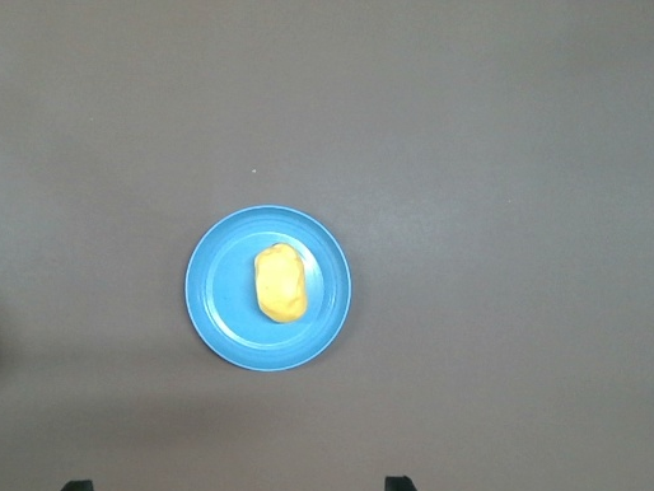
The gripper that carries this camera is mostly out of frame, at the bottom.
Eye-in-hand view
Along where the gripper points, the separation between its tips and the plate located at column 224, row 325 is 443 mm.
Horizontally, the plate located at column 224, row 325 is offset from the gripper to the left.
